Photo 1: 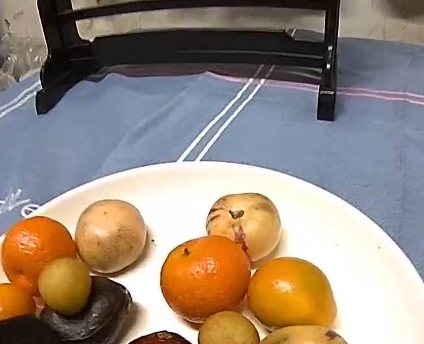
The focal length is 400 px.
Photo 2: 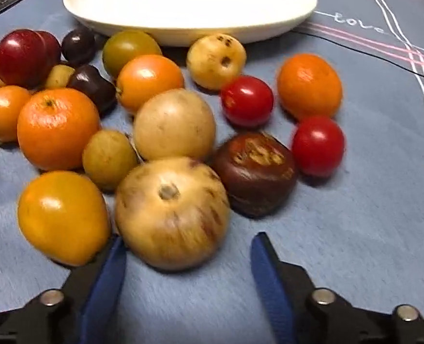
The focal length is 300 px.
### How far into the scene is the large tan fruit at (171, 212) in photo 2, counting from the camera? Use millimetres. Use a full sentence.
The range from the camera to the large tan fruit at (171, 212) in photo 2 is 103 millimeters.

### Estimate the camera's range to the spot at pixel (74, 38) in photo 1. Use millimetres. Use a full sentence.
In camera coordinates, the spot at pixel (74, 38) in photo 1 has a depth of 510 millimeters.

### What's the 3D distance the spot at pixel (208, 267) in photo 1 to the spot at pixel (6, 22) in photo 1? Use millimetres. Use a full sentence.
Measured point to point, the spot at pixel (208, 267) in photo 1 and the spot at pixel (6, 22) in photo 1 are 1617 millimeters apart.

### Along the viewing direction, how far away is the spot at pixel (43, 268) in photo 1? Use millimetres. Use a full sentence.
The spot at pixel (43, 268) in photo 1 sits 190 millimeters from the camera.

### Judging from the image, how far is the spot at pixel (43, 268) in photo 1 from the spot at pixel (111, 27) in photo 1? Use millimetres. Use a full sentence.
The distance from the spot at pixel (43, 268) in photo 1 to the spot at pixel (111, 27) in photo 1 is 1212 millimeters.

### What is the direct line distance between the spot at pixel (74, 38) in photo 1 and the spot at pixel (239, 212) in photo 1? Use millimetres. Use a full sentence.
Measured in 3D, the distance from the spot at pixel (74, 38) in photo 1 to the spot at pixel (239, 212) in photo 1 is 422 millimeters.

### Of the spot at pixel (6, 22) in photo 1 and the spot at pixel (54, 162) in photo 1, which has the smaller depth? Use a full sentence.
Of the spot at pixel (6, 22) in photo 1 and the spot at pixel (54, 162) in photo 1, the camera is closer to the spot at pixel (54, 162) in photo 1.

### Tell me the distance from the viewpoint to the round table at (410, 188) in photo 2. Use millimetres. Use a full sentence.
The round table at (410, 188) in photo 2 has a depth from the camera of 153 millimeters.

